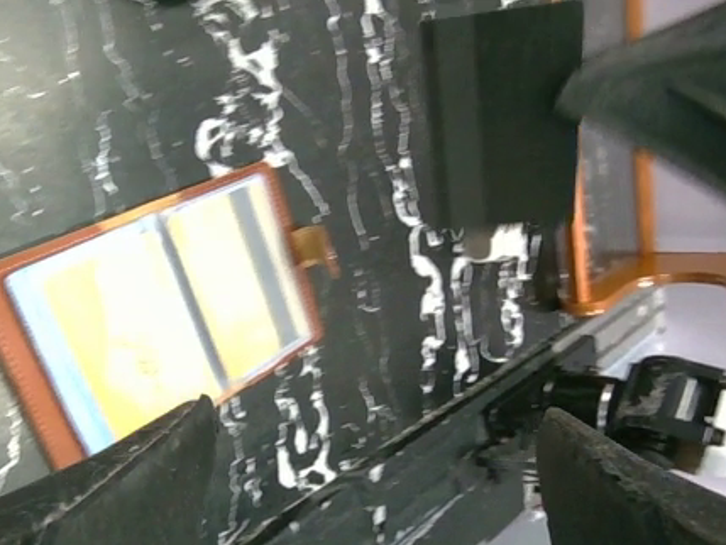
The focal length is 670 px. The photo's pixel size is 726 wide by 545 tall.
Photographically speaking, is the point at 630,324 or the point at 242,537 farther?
the point at 630,324

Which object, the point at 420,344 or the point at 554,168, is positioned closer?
the point at 554,168

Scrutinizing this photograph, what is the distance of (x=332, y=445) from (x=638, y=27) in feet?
1.726

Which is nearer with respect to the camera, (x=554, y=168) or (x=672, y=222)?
(x=554, y=168)

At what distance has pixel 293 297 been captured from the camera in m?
0.355

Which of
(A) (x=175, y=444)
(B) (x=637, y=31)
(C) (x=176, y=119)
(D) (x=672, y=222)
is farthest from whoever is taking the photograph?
(D) (x=672, y=222)

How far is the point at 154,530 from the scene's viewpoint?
106 mm

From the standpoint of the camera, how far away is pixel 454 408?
0.490 meters

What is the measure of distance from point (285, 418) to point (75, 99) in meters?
0.191

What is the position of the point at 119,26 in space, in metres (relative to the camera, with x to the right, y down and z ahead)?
(-0.105, -0.106, 0.296)

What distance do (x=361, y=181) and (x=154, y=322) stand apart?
0.540ft

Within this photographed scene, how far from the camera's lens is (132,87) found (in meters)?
0.301

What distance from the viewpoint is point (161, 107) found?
0.312 meters

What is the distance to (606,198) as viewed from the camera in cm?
64.6

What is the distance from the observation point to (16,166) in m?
0.265

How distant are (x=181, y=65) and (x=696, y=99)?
0.222 m

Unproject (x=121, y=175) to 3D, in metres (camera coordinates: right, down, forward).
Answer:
(-0.106, -0.042, 0.297)

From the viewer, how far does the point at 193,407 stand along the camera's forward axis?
133mm

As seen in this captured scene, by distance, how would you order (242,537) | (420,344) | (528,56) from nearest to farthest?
(528,56) → (242,537) → (420,344)

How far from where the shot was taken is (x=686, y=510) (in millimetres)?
80

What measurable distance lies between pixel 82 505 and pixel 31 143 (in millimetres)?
224

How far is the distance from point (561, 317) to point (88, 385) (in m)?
0.449

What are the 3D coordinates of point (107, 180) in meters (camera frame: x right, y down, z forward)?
(-0.110, -0.039, 0.292)
